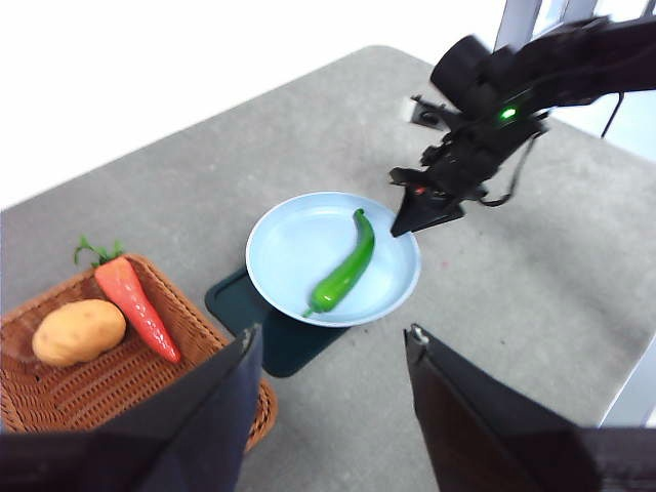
If I'm looking through this camera, how far away is the plate at pixel [287, 246]?
A. 108.1 centimetres
B. 64.6 centimetres

B.

Which is further into the scene, the pepper at pixel [346, 269] or the point at [77, 93]?
A. the pepper at pixel [346, 269]
B. the point at [77, 93]

B.

Which of the two, the point at [154, 154] or the point at [357, 254], is further from the camera?
A. the point at [154, 154]
B. the point at [357, 254]

A.

distance camera the point at [78, 206]
A. 304.4 centimetres
B. 70.8 centimetres
C. 34.1 centimetres
D. 146.8 centimetres

B.

